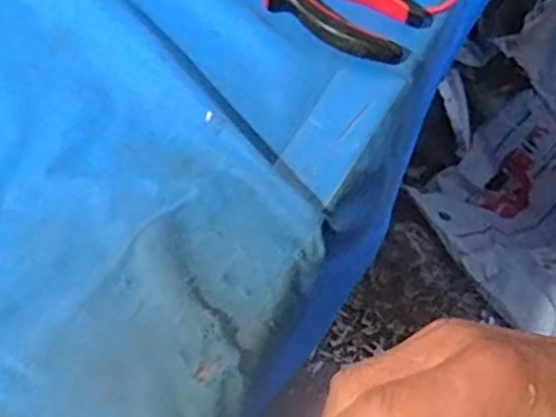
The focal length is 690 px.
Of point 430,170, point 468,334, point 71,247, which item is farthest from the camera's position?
point 430,170

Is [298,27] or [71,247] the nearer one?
[71,247]

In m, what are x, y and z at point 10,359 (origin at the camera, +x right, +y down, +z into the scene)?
(-0.146, 0.082, 0.373)

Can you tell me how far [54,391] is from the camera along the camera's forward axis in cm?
36.6

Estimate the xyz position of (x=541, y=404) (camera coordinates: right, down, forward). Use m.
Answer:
(0.097, 0.072, 0.255)

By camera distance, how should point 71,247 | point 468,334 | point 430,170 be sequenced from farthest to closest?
1. point 430,170
2. point 71,247
3. point 468,334

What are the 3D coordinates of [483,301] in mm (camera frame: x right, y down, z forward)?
(291, 132, 986)

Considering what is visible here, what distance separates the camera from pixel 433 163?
1142 millimetres

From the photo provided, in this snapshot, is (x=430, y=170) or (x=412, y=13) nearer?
(x=412, y=13)

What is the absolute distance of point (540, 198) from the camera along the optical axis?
1.06 meters

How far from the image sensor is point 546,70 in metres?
1.03

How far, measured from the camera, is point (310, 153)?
17.15 inches

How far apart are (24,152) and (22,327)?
11.2cm

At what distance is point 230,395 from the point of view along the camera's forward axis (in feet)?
1.22

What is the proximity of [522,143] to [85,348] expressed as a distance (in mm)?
856

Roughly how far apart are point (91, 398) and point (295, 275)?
13.2 centimetres

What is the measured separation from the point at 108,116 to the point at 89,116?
0.040 ft

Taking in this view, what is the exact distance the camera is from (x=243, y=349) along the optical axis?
37.9 cm

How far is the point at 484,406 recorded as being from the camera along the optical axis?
254 mm

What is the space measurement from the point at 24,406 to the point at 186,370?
3.43 inches

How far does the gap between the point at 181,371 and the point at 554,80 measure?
0.86 metres

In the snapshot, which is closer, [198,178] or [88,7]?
[198,178]

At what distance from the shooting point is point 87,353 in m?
0.38
